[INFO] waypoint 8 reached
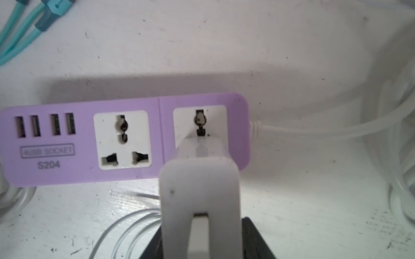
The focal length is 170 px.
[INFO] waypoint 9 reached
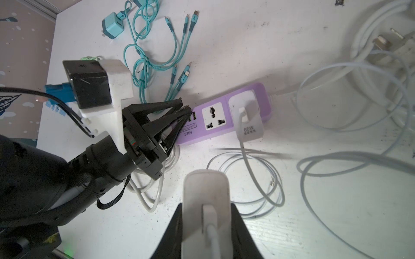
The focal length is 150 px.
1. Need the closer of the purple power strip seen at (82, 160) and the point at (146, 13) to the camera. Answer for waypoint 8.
purple power strip seen at (82, 160)
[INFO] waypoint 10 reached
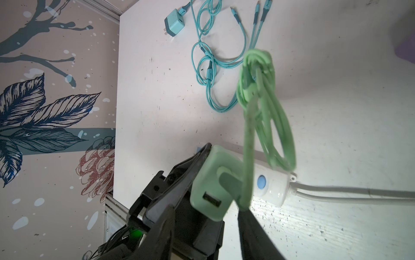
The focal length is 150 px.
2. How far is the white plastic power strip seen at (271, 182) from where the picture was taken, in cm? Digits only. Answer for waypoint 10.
22.8
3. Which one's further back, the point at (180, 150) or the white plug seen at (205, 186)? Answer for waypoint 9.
point at (180, 150)
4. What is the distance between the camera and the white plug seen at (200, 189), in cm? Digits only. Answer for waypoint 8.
6.0
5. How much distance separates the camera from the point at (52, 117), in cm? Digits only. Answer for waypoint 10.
50.1
